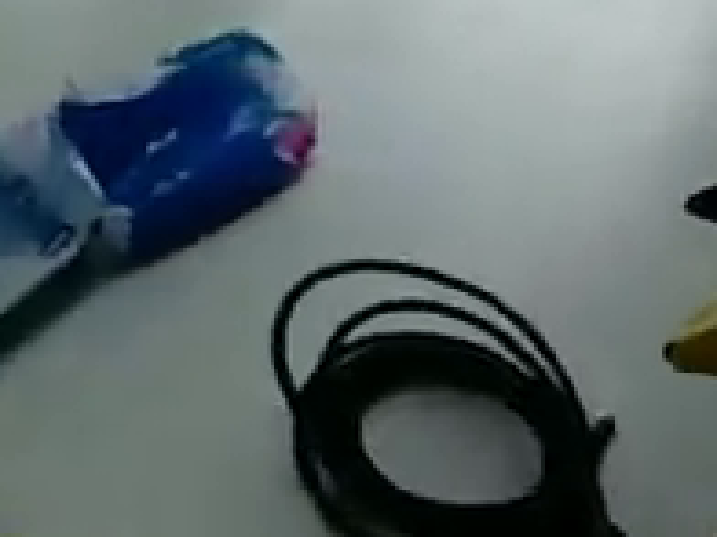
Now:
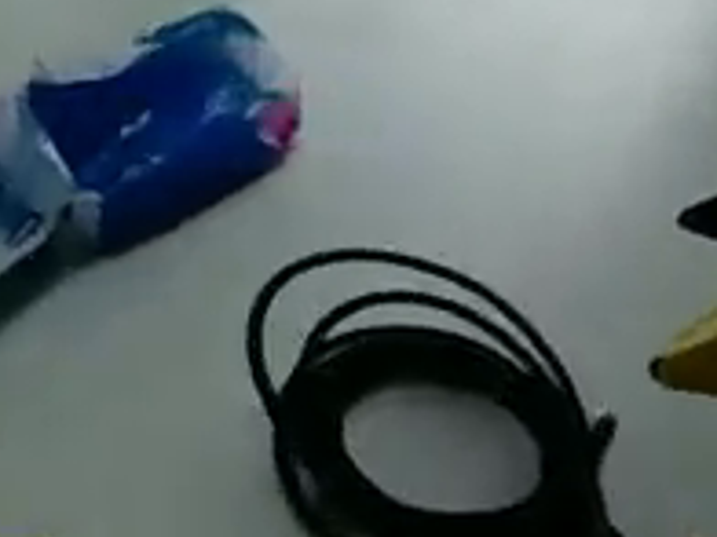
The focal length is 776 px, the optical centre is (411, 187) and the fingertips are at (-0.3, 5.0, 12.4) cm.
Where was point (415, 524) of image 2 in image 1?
[429, 515]
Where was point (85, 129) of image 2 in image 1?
[114, 147]
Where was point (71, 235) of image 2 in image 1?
[101, 248]
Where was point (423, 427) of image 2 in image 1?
[437, 427]
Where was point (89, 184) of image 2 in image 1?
[120, 199]
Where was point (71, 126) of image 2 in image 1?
[100, 144]
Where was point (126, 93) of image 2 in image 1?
[151, 112]
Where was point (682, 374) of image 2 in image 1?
[694, 357]
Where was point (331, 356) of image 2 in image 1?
[348, 359]
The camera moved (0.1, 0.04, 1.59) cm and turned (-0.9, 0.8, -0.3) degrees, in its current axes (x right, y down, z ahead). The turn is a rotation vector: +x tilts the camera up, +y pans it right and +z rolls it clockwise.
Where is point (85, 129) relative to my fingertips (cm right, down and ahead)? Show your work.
Same point in image 1: (114, 147)
Lens distortion: too large to triangulate
Depth ≈ 29.8 cm
Right of the camera ≈ -13.3 cm
Down from the camera ≈ -2.4 cm
Offset = (right, down, depth) − fingertips = (-13.3, -2.4, 29.8) − (-0.3, 5.0, 12.4) = (-13.0, -7.4, 17.4) cm
Between the fingers? no
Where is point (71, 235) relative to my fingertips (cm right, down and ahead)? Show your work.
Same point in image 1: (101, 248)
Lens distortion: too large to triangulate
Depth ≈ 28.1 cm
Right of the camera ≈ -13.2 cm
Down from the camera ≈ 1.9 cm
Offset = (right, down, depth) − fingertips = (-13.2, 1.9, 28.1) − (-0.3, 5.0, 12.4) = (-12.9, -3.1, 15.7) cm
Between the fingers? no
